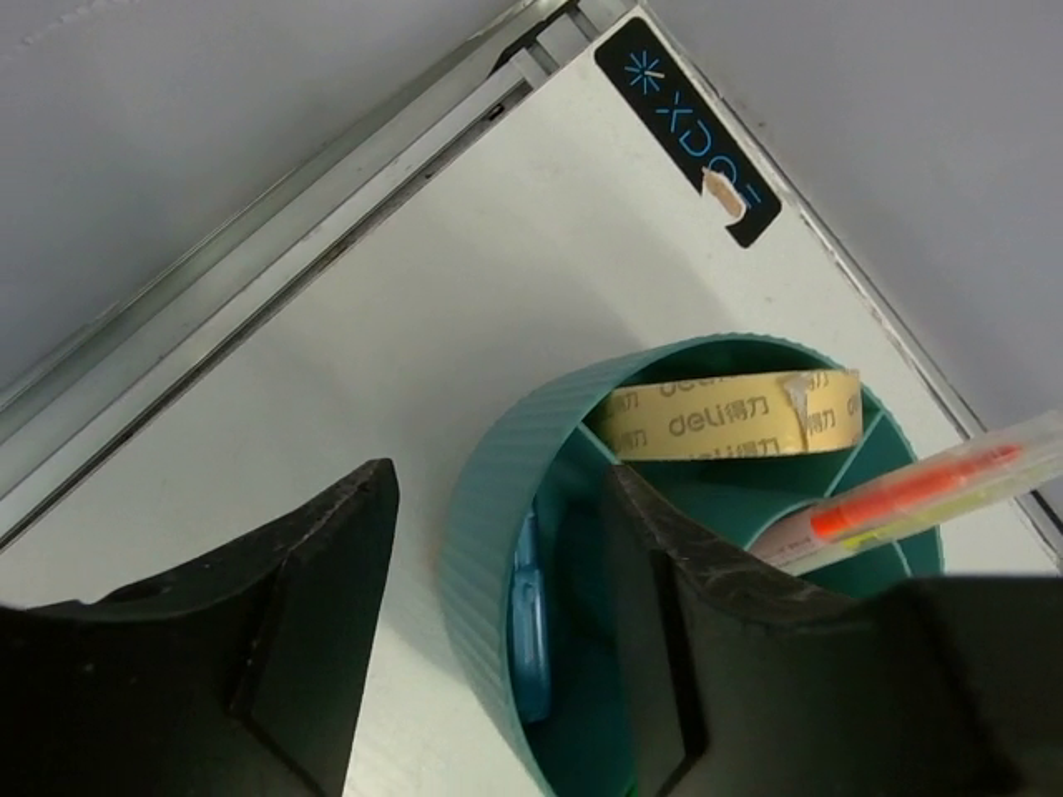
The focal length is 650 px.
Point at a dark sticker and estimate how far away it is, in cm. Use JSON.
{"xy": [633, 58], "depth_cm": 28.4}
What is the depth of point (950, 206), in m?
0.290
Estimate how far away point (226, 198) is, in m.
0.236
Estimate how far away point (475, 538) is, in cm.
18.0
